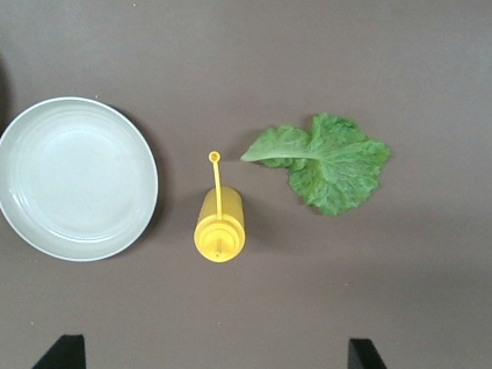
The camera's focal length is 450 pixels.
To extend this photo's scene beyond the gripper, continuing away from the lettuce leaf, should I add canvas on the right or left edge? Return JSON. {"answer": "left"}
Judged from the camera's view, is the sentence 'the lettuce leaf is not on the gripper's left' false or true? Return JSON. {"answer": "true"}
